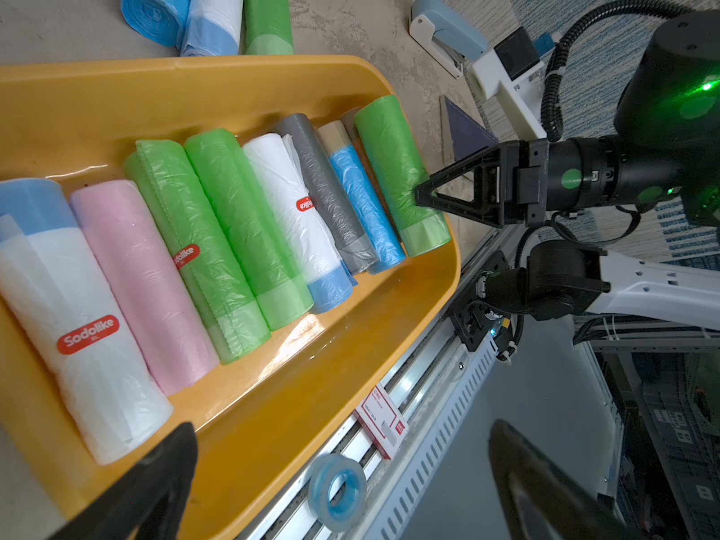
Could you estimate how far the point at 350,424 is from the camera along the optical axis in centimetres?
30.2

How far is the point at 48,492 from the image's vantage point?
120 mm

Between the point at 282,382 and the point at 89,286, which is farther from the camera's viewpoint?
the point at 282,382

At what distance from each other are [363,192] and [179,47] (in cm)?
19.7

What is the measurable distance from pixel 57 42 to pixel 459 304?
18.57 inches

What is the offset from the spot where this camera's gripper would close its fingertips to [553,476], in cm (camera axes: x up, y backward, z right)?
(0.4, 2.4, 4.9)

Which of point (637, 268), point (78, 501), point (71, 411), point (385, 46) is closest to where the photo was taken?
point (78, 501)

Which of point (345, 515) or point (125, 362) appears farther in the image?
point (345, 515)

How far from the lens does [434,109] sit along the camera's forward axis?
50.1 cm

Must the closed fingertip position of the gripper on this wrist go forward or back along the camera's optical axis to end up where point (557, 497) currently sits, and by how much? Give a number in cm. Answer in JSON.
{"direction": "back", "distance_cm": 2.7}

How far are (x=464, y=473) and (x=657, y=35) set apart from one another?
428 millimetres

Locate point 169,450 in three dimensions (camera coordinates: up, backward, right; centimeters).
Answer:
(-4.5, -8.0, -5.1)

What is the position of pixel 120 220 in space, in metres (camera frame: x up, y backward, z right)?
(0.028, -0.175, -0.146)

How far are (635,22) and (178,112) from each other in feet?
2.21

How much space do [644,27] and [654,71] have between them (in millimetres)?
434

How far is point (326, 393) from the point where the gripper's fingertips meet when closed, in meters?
0.14

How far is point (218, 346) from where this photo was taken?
20.1cm

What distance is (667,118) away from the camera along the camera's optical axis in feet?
0.70

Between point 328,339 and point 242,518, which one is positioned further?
point 328,339

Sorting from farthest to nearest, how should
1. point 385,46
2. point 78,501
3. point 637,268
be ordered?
point 385,46, point 637,268, point 78,501

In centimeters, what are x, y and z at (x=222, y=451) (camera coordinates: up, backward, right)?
(-11.6, -20.6, -9.5)

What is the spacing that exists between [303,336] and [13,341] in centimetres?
18.8

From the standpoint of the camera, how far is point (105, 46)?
0.716 feet

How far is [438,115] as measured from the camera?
505 millimetres

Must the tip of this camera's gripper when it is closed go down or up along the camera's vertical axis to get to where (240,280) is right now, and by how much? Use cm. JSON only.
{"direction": "up", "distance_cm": 4.1}

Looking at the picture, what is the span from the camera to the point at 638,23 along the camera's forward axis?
482mm

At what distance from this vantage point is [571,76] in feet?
1.82
